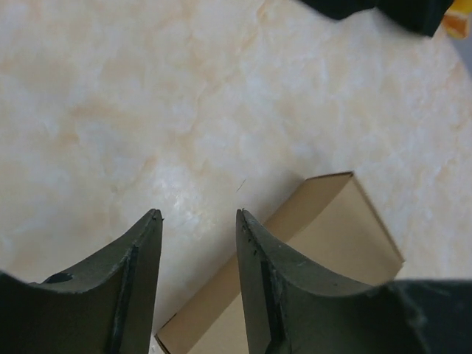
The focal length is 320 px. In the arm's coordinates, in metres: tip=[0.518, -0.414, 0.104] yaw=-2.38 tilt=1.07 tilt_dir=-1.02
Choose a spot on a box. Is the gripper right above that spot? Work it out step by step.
Box: at (327, 223)
Where the gripper would land: (156, 221)
Error right in the image ≈ 0.111 m
Error up in the image ≈ -0.001 m
Image right, in the arm's axes = (cos(yaw), sin(yaw)) = (cos(-2.38), sin(-2.38)) = (-0.724, -0.690)
Image up, in the arm's axes = (-sin(yaw), cos(yaw)) = (0.690, -0.724)
Move = error right × image right + error up × image up = 0.111 × (-0.724, -0.690) + (-0.001) × (0.690, -0.724) = (-0.081, -0.076) m
New position = tip + move = (0.518, -0.414) + (-0.081, -0.076) = (0.437, -0.490) m
Distance to move = √((-0.081)² + (-0.076)²) = 0.111 m
Lined up (within 0.02 m)? 0.111 ≥ 0.02, so no
